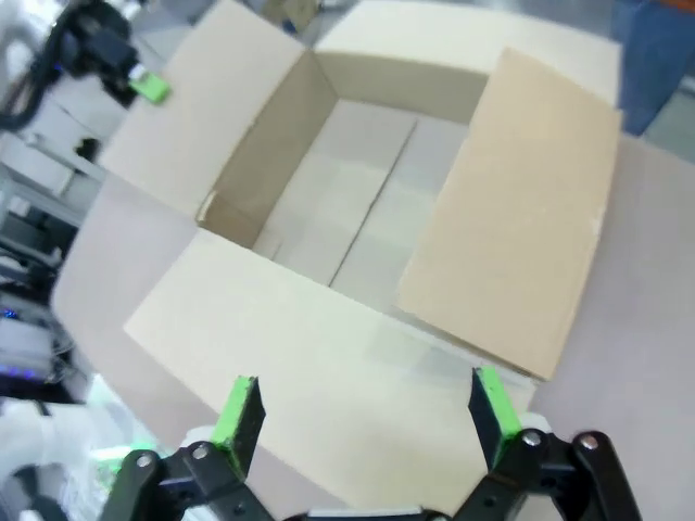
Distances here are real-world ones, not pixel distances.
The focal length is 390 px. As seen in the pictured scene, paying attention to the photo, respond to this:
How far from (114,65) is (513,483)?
418mm

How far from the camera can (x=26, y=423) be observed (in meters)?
0.425

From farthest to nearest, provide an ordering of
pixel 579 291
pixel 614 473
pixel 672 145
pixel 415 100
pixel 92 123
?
pixel 92 123, pixel 672 145, pixel 415 100, pixel 579 291, pixel 614 473

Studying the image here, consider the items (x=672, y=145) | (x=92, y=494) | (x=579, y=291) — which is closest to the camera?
(x=579, y=291)

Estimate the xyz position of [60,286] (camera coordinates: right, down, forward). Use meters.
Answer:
(-0.558, 0.032, 0.615)

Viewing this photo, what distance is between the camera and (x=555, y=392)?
1.038 ft

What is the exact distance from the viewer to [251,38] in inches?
14.86

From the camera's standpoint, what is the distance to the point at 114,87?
1.128 feet

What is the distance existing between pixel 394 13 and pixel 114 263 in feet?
1.827

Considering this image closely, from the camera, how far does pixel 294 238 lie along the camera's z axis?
0.452m

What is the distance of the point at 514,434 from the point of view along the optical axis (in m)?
0.099

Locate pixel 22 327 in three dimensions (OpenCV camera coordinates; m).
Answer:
(-1.733, 0.306, 1.550)

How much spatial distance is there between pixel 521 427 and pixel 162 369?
1.582 feet

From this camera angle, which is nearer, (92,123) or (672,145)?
(672,145)

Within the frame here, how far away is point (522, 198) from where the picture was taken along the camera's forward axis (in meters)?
0.255

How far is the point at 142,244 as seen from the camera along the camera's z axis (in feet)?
1.805

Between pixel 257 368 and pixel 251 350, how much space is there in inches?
0.69

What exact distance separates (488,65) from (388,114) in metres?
0.160

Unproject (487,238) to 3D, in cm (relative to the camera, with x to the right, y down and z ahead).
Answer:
(9.2, -2.1, 25.1)

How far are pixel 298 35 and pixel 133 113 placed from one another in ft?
6.274

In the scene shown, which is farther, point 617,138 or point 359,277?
point 359,277

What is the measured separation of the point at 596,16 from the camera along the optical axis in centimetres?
119.6

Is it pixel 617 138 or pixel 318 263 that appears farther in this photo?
pixel 318 263
